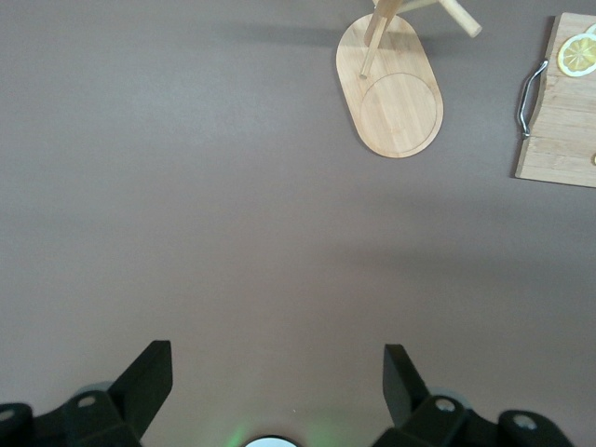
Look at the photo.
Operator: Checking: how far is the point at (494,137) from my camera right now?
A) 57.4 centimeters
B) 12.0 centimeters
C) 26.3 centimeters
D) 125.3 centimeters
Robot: A) 57.4 centimeters
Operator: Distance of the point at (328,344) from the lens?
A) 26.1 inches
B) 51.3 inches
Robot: A) 26.1 inches
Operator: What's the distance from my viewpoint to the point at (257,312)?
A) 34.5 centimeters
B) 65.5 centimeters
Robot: B) 65.5 centimeters
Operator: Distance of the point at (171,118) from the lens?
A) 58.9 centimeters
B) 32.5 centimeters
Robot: A) 58.9 centimeters
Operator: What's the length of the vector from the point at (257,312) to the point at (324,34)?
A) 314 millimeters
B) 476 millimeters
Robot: B) 476 millimeters
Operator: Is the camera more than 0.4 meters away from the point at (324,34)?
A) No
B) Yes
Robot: B) Yes
